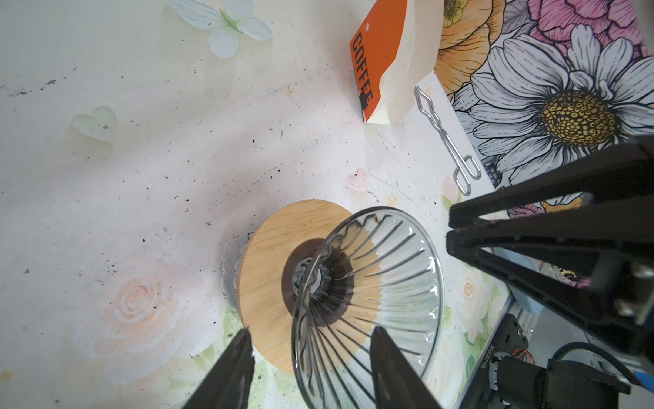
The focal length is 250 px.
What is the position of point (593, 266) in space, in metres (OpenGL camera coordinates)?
(0.121, -0.026, -0.122)

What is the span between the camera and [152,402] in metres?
0.213

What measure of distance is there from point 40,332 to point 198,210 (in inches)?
5.72

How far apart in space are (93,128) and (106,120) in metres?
0.013

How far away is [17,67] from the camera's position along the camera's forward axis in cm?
19.9

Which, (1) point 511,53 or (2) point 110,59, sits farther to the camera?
(1) point 511,53

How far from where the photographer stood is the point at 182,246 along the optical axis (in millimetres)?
241

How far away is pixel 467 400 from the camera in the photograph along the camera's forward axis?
39.4 cm

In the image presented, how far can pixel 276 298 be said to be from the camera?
173mm

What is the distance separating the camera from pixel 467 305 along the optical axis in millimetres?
433

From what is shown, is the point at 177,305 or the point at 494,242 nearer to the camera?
the point at 494,242

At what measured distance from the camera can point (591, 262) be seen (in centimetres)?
12.4

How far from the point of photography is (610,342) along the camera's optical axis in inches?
4.58

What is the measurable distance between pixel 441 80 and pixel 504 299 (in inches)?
17.09

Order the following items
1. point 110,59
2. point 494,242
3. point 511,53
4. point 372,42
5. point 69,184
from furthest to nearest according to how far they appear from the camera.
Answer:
point 511,53 → point 372,42 → point 110,59 → point 69,184 → point 494,242

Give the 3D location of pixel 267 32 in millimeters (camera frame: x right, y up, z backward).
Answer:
(-80, 213, -325)

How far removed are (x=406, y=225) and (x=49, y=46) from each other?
34.1cm

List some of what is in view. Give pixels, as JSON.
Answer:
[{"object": "empty ribbed glass dripper", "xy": [370, 295]}]
